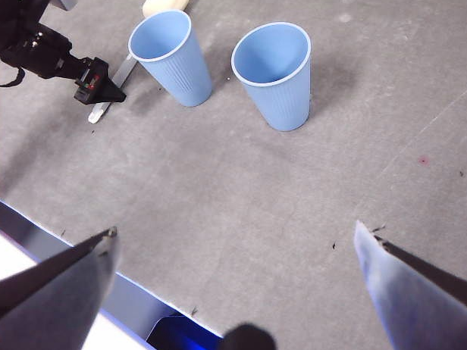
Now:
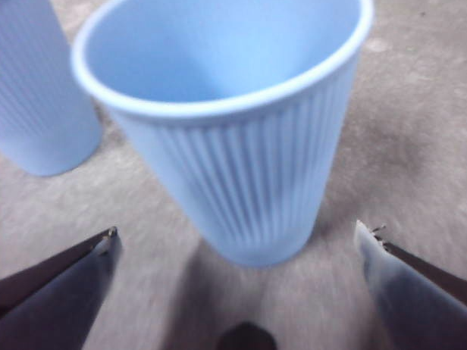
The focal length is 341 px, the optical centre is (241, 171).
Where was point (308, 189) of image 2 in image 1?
[300, 98]
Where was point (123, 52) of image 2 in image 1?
[241, 63]
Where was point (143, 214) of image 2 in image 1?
[240, 117]
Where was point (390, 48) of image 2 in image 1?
[351, 19]
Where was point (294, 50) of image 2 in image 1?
[294, 51]
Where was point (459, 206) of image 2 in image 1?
[365, 99]
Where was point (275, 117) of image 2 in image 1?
[287, 82]
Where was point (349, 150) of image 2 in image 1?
[325, 80]
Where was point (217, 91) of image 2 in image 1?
[267, 65]
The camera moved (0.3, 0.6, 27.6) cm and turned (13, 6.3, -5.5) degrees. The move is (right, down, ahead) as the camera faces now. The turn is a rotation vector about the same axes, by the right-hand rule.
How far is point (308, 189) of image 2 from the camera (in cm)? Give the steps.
In image 1: (300, 98)
Lens distortion: small
Corrected for the turn = (300, 98) rotated by (-13, -6.3, 5.5) degrees = (264, 181)
Parallax in x = 264 − 308 = -44 px
Pixels from centre = 264 − 241 = 23 px
Depth = (focal length × move right − pixels from centre × move ahead) / parallax = (341 × 0.3 − 23 × 27.6) / (-44) = (102.3 − 634.8) / (-44) = -532.5 / (-44) = 12.1 cm
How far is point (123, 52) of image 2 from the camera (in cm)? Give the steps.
In image 1: (241, 63)
Lens distortion: small
Corrected for the turn = (241, 63) rotated by (-13, -6.3, 5.5) degrees = (210, 142)
Parallax in y = 142 − 52 = 90 px
Pixels from centre = 142 − 171 = -29 px
Depth = (focal length × move down − pixels from centre × move ahead) / parallax = (341 × 0.6 − (-29) × 27.6) / 90 = (204.6 − (-800.4)) / 90 = 1005 / 90 = 11.2 cm
